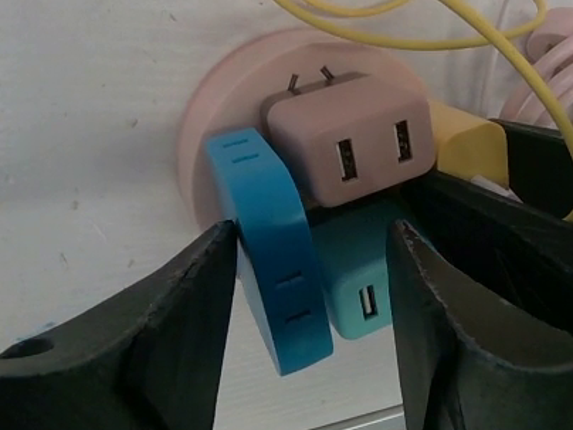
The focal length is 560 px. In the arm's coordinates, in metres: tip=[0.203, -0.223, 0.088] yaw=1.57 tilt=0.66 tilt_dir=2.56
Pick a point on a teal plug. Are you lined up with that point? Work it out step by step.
Teal plug: pixel (349, 233)
Where the gripper would land, going straight down: (313, 229)
Offset right in the image ≈ 0.019 m
Offset up in the image ≈ -0.013 m
Image right, in the arm's axes = (cos(yaw), sin(yaw)) = (cos(1.57), sin(1.57)) = (0.001, 1.000)
Image up, in the arm's axes = (-sin(yaw), cos(yaw)) = (-1.000, 0.001)
Move = offset right × image right + offset up × image up = 0.019 × (0.001, 1.000) + (-0.013) × (-1.000, 0.001) = (0.013, 0.019) m
Goal = tip + move = (0.203, -0.223) + (0.013, 0.019) = (0.216, -0.204) m
Length of the move = √(0.013² + 0.019²) = 0.023 m
Lined up (within 0.02 m)? 0.023 ≥ 0.02, so no
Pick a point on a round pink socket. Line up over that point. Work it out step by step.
Round pink socket: pixel (229, 98)
Where the gripper would land, going straight down: (313, 229)
Offset right in the image ≈ -0.010 m
Offset up in the image ≈ 0.027 m
Image right, in the arm's axes = (cos(yaw), sin(yaw)) = (cos(1.57), sin(1.57)) = (0.001, 1.000)
Image up, in the arm's axes = (-sin(yaw), cos(yaw)) = (-1.000, 0.001)
Move = offset right × image right + offset up × image up = -0.010 × (0.001, 1.000) + 0.027 × (-1.000, 0.001) = (-0.027, -0.010) m
Goal = tip + move = (0.203, -0.223) + (-0.027, -0.010) = (0.176, -0.233) m
Length of the move = √((-0.027)² + (-0.010)²) = 0.029 m
Lined up already (within 0.02 m)? 0.029 ≥ 0.02, so no
